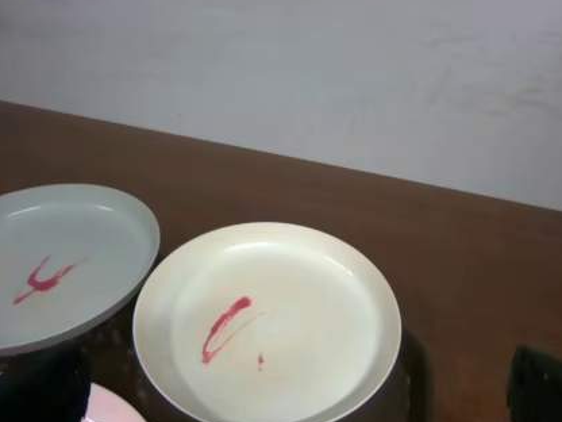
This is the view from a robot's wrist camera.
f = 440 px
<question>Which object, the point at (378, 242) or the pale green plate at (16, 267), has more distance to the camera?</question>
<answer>The point at (378, 242).</answer>
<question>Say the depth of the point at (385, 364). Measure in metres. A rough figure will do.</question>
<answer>0.29 metres.</answer>
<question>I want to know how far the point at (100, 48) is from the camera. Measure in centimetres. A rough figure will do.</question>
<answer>66 centimetres.</answer>
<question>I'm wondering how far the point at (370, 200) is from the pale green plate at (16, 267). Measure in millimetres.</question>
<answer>381 millimetres.</answer>
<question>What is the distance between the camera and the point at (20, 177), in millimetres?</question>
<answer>524 millimetres.</answer>
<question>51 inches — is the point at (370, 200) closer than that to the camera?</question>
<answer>Yes.</answer>
